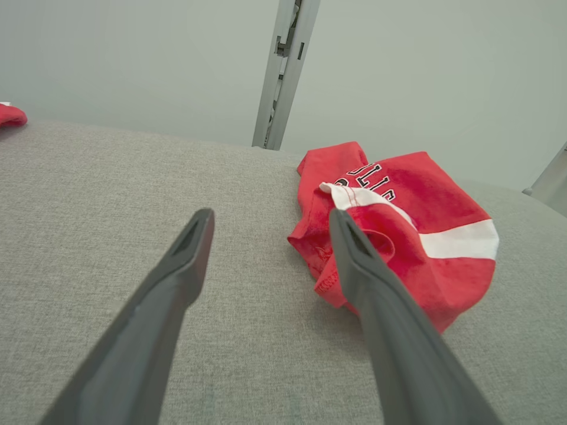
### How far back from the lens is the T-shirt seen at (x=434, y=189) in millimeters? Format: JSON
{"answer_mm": 241}

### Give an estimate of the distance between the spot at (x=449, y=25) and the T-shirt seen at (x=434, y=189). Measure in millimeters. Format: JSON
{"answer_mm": 647}

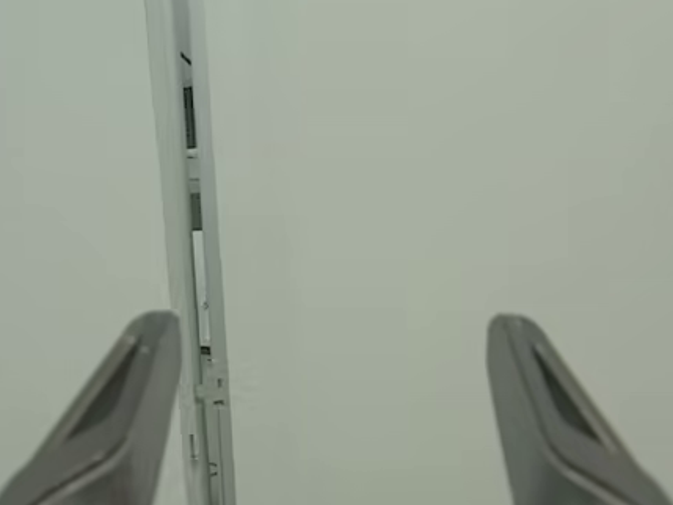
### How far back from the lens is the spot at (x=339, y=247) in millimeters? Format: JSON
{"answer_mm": 845}

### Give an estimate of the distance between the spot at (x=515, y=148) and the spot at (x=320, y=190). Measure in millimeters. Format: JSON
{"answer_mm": 218}

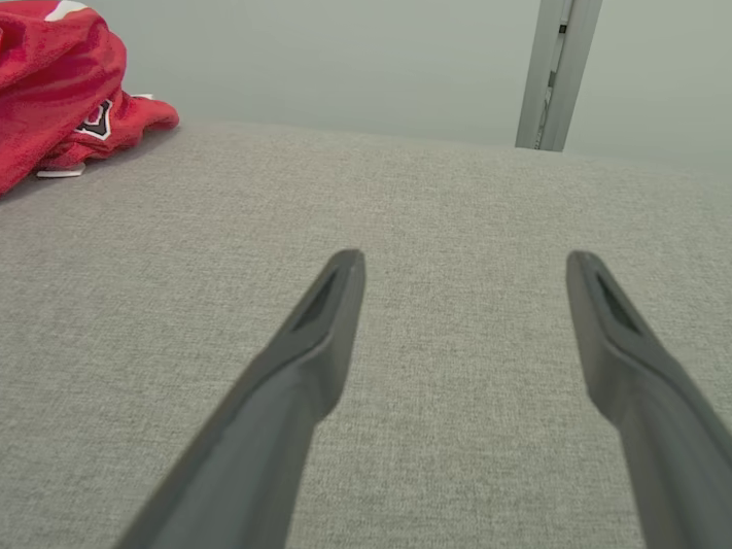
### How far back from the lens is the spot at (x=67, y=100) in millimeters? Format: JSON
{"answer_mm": 361}

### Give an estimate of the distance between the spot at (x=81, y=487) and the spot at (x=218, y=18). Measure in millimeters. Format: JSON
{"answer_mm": 626}

